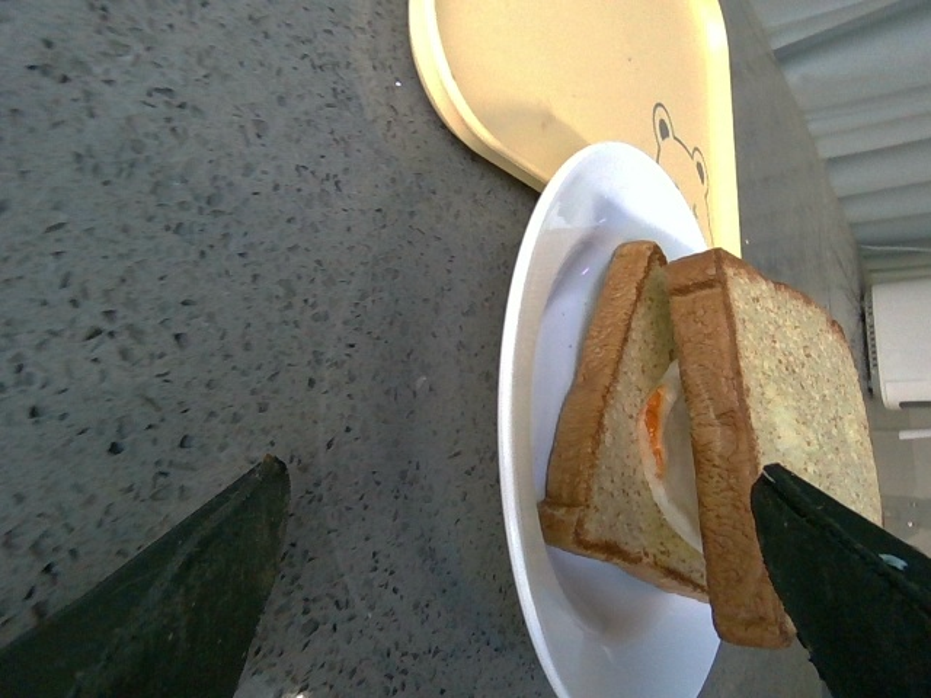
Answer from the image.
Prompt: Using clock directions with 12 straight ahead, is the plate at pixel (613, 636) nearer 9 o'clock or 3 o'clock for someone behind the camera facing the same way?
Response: 3 o'clock

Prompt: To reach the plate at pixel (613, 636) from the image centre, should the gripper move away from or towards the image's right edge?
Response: towards

